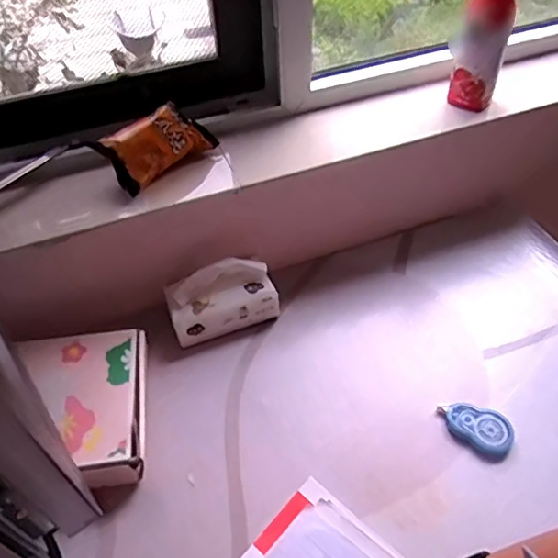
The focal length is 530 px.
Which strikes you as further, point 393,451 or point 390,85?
point 390,85

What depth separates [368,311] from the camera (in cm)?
81.7

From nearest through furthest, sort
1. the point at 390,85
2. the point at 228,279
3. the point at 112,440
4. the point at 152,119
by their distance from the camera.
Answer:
the point at 112,440
the point at 152,119
the point at 228,279
the point at 390,85

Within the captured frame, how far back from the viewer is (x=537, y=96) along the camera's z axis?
1171mm

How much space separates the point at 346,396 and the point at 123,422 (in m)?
0.292

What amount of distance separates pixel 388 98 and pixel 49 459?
29.17 inches

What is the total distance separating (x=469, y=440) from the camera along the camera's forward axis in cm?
67.4

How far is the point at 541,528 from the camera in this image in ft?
2.017

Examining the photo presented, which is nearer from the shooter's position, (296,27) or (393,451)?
(393,451)

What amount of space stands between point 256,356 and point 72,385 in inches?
9.97

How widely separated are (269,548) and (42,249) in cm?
45.3

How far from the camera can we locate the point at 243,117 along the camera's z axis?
2.748 feet

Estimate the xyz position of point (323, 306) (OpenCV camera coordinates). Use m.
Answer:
(0.070, 0.042, 0.837)

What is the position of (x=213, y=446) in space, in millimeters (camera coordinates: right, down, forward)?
(-86, 219, 697)

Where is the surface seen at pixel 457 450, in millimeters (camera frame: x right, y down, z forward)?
(225, 216, 672)

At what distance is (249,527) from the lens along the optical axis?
62.3 cm

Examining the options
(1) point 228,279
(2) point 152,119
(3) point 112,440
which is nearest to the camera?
(3) point 112,440

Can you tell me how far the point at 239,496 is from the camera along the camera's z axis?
2.112 feet

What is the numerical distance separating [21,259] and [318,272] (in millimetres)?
454

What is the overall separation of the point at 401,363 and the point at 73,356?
0.449 meters

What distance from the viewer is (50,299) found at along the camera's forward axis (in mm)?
717

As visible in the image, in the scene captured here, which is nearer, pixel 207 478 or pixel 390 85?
pixel 207 478

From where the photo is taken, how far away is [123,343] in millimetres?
726
